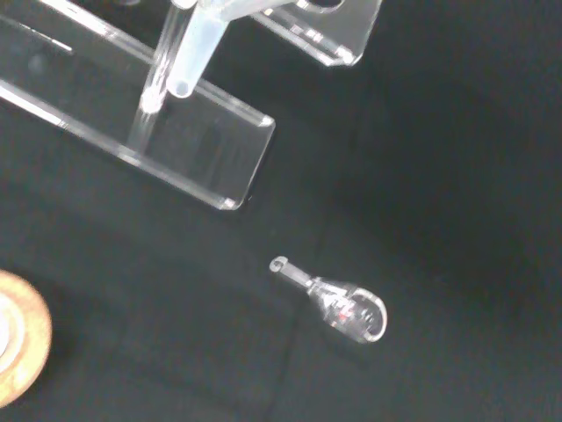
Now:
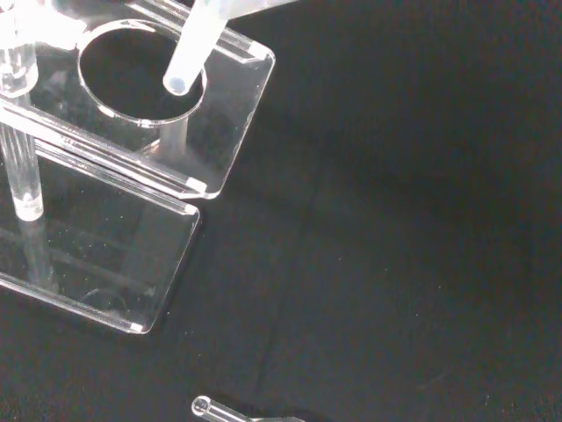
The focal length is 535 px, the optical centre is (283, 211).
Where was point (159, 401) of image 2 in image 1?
[246, 259]
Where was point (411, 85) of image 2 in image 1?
[437, 48]
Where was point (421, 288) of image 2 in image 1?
[441, 206]
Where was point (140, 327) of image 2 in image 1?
[231, 204]
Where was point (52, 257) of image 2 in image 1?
[166, 143]
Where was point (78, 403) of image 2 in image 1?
[188, 252]
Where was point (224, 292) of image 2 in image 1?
[292, 188]
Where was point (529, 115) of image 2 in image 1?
[529, 84]
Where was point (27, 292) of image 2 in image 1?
[146, 168]
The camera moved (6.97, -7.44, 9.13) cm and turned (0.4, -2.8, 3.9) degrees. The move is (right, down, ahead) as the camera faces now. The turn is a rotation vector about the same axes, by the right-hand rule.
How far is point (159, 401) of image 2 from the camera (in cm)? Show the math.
Same point in image 1: (246, 259)
Lens distortion: small
Corrected for the turn = (246, 259) rotated by (-0.4, 2.8, -3.9) degrees = (276, 264)
Shift in y = 264 - 401 = -137 px
Pixels from centre = 264 - 211 = 53 px
Depth = (focal length * move down - pixels from centre * move ahead) / shift = (535 * (-7.44) - 53 * 9.13) / (-137) = (-3980.4 - 483.89) / (-137) = -4464.29 / (-137) = 32.6 cm
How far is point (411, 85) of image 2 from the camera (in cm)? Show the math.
Same point in image 1: (437, 48)
Lens distortion: small
Corrected for the turn = (437, 48) rotated by (-0.4, 2.8, -3.9) degrees = (454, 39)
Shift in y = 39 - 85 = -46 px
Pixels from centre = 39 - 211 = -172 px
Depth = (focal length * move down - pixels from centre * move ahead) / shift = (535 * (-7.44) - (-172) * 9.13) / (-46) = (-3980.4 - (-1570.36)) / (-46) = -2410.04 / (-46) = 52.4 cm
